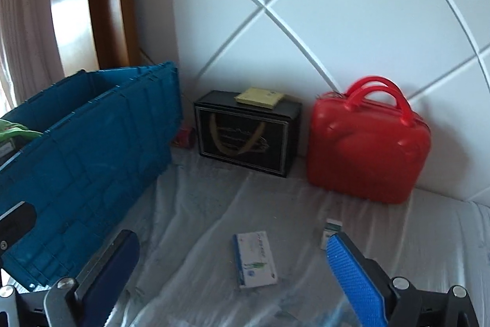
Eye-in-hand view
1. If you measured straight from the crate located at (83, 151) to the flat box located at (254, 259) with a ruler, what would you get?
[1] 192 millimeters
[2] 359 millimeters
2
